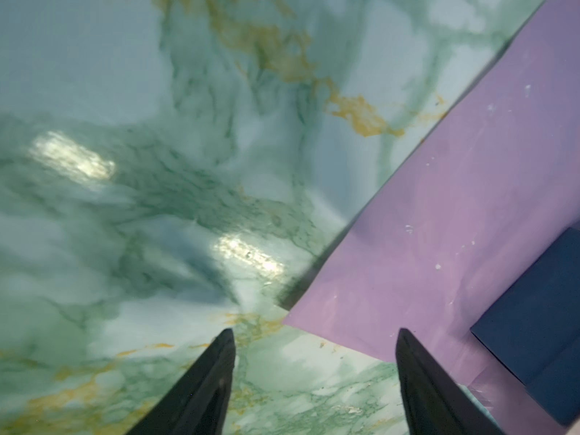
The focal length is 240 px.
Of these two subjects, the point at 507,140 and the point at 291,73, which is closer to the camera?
the point at 291,73

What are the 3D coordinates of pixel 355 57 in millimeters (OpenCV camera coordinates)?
(22, -51, 78)

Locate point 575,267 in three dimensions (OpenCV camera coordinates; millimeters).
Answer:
(240, 40, 183)

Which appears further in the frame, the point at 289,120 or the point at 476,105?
the point at 476,105

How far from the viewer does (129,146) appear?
0.072 metres

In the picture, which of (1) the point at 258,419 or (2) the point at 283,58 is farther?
(1) the point at 258,419

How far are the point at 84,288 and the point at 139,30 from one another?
0.076 m

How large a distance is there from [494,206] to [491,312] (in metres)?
0.126

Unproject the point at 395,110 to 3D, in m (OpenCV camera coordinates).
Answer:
(0.042, -0.040, 0.091)

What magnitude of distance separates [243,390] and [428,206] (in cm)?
13.8

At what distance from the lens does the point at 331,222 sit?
0.108m

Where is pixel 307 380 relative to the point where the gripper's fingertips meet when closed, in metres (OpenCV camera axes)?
(0.003, 0.053, 0.066)

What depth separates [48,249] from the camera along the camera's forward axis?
0.079 meters

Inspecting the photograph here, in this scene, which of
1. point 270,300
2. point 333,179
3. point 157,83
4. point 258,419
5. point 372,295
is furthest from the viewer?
point 258,419

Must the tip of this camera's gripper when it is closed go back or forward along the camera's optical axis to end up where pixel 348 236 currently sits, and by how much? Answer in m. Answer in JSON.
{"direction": "forward", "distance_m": 0.018}

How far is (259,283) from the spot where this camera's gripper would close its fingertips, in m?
0.032

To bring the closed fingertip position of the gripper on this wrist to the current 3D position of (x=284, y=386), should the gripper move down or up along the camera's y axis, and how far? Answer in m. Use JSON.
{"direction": "down", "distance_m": 0.052}

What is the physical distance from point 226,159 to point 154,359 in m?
0.087

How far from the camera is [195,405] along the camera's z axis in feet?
0.238

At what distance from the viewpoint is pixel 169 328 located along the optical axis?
10.7 centimetres

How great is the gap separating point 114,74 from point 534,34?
16.1 centimetres

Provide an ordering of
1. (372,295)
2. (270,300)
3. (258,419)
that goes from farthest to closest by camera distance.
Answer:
(258,419) → (372,295) → (270,300)

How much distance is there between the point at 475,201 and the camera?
134 millimetres

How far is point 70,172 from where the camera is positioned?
0.072 meters

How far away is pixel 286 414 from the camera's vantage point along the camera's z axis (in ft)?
0.568

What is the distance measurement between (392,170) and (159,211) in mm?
92

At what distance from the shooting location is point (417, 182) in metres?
0.113
